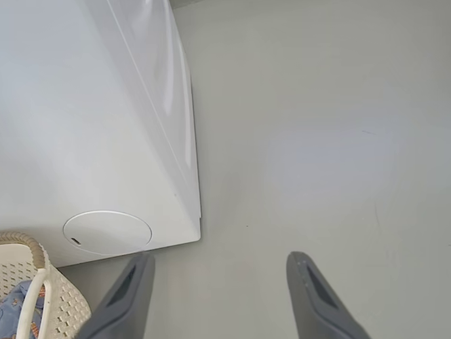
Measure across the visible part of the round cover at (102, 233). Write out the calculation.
Physical size ≈ 10.8 cm
Edge pixels: (65, 238), (149, 227)
Size in the image = √((149 - 65)² + (238 - 227)²) = 85 px
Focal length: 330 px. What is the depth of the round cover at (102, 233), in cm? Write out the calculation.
Distance = focal length × physical size / size in the image = 330 × 10.8 / 85 = 41.9 cm
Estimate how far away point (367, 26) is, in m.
0.640
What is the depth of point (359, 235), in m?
0.413
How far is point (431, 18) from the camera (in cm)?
61.4
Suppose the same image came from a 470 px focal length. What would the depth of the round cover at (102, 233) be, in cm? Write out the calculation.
Distance = focal length × physical size / size in the image = 470 × 10.8 / 85 = 59.7 cm
